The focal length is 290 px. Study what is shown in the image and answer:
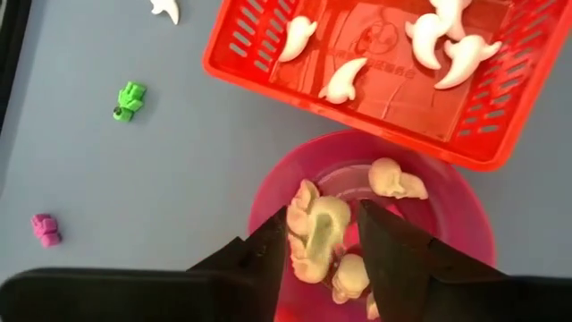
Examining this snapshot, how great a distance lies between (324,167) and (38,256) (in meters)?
0.31

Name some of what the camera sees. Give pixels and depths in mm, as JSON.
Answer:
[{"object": "pink bowl", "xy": [447, 223], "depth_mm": 166}, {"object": "cream-yellow trinket", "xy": [315, 234], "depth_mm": 179}]

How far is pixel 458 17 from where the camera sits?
16.7cm

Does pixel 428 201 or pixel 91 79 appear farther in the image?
pixel 91 79

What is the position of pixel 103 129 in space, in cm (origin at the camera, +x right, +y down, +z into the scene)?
(-17.4, -3.2, 27.0)

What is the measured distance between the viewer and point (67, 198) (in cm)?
28.3

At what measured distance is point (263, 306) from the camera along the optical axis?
6.5cm

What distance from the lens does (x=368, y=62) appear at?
0.622 ft

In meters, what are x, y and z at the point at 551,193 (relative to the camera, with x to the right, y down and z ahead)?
(0.146, 0.017, 0.159)

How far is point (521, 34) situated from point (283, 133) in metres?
0.14

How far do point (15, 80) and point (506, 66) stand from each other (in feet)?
1.45

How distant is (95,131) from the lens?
27.3cm

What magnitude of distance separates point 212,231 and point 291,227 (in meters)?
0.08

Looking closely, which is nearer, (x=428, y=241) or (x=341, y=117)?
(x=428, y=241)

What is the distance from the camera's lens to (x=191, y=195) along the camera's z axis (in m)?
0.24

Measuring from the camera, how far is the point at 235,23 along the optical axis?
16.6 cm

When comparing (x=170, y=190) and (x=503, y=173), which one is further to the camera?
(x=170, y=190)

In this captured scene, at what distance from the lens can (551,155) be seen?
0.523 feet
